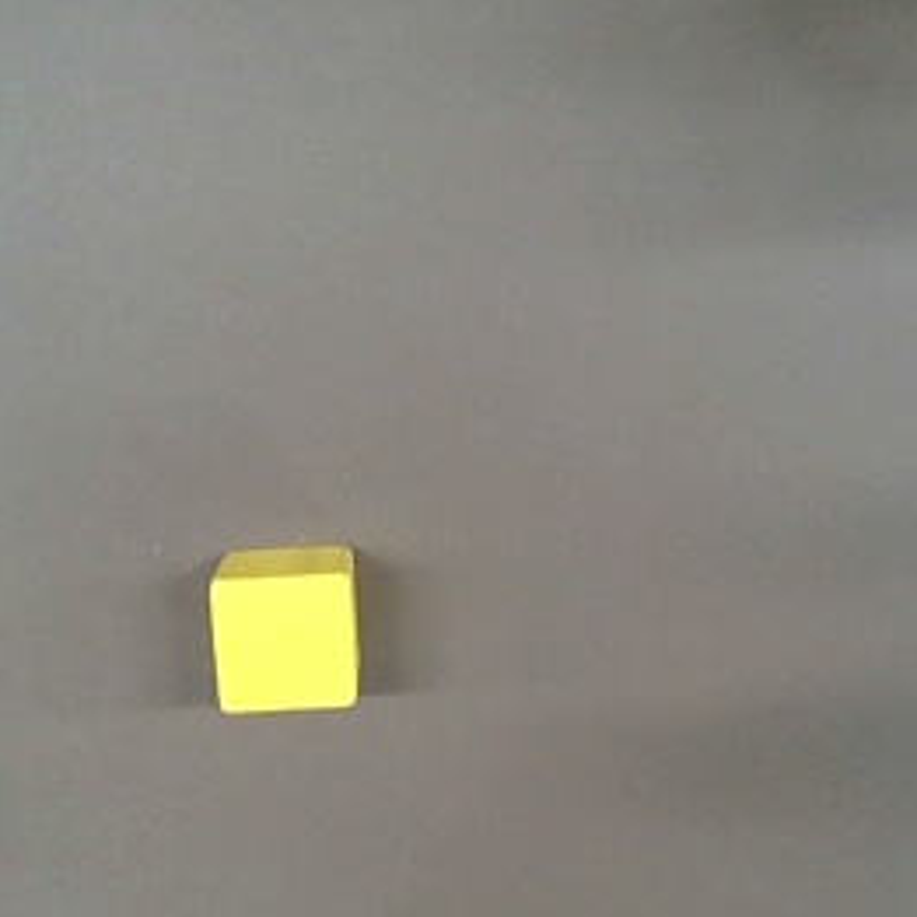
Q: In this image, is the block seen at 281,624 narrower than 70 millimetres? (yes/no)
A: yes
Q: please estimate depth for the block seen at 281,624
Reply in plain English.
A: The block seen at 281,624 appears at a camera distance of 478 millimetres.
